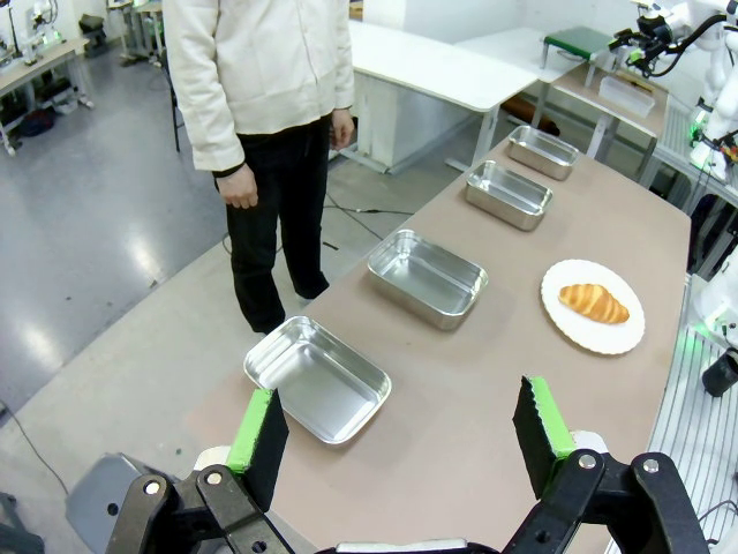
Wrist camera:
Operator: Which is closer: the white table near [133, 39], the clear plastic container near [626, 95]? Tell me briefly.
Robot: The clear plastic container is the nearer one.
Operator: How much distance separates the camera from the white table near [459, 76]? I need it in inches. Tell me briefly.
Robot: 56 in.
